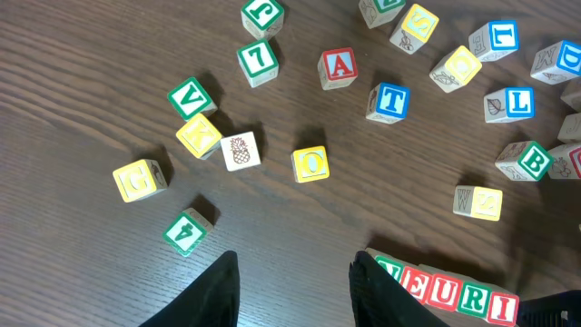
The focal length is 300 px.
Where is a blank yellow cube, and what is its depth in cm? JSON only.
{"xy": [198, 134], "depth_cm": 26.3}
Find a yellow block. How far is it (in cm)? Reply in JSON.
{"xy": [487, 201], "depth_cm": 28.4}
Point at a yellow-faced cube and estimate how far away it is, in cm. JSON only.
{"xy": [310, 158], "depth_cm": 27.1}
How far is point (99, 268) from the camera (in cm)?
28.0
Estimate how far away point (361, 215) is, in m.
0.303
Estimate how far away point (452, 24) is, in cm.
32.1
